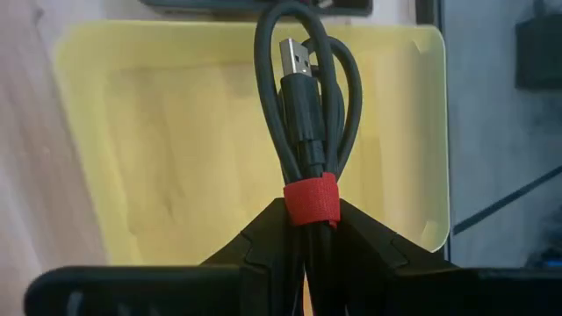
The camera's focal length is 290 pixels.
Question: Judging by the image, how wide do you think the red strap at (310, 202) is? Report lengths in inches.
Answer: 0.7

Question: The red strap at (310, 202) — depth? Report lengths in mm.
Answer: 87

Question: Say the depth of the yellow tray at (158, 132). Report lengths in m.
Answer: 0.192

